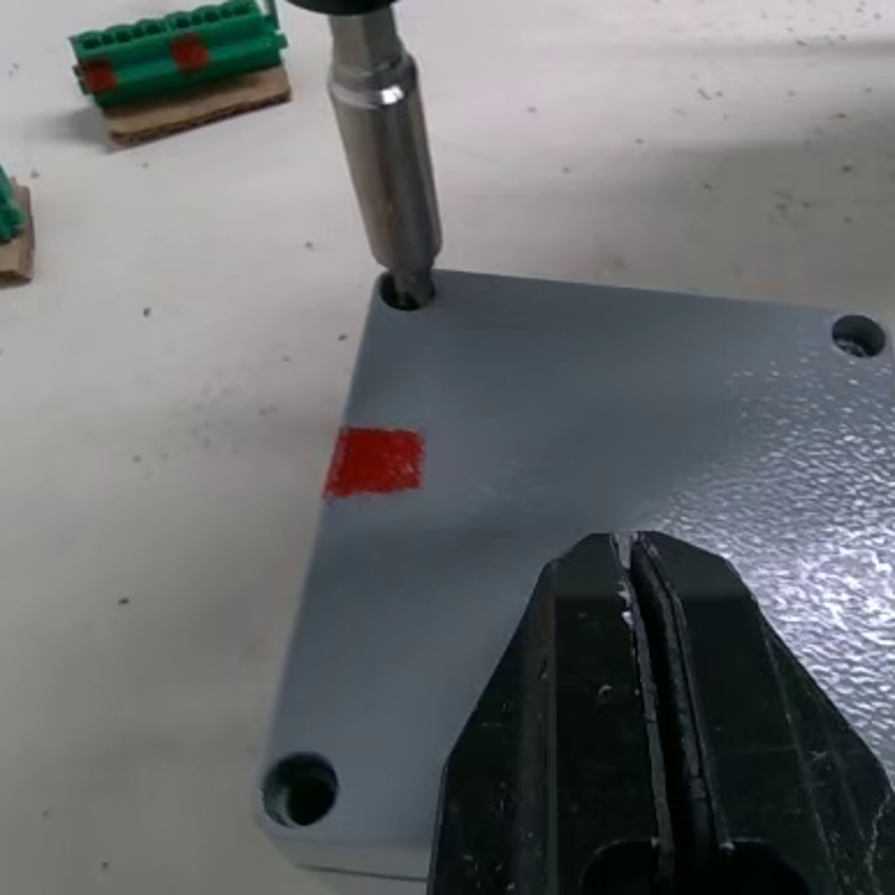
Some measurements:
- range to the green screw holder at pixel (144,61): 0.207 metres
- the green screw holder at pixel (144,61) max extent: 0.047 metres
